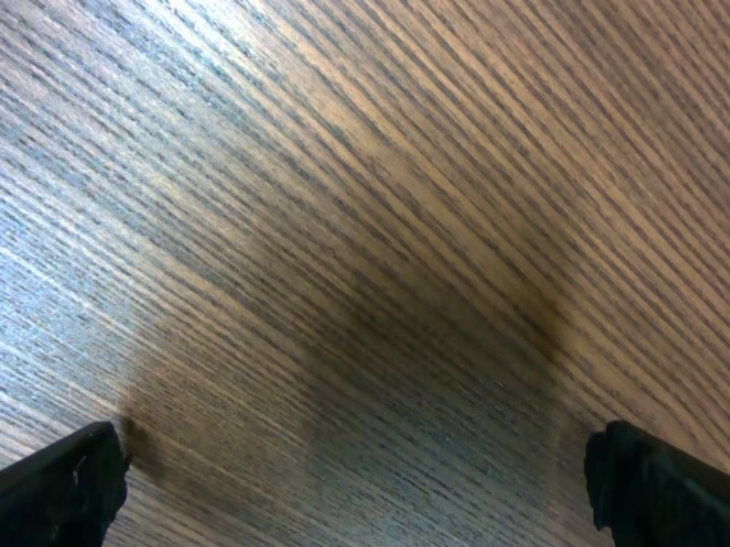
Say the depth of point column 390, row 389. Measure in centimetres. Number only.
10.7
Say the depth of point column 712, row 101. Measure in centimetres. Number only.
10.0
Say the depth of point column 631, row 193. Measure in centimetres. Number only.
10.2
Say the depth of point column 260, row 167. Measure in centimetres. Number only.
9.3
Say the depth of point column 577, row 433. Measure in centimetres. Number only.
11.5
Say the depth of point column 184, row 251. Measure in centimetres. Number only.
9.5
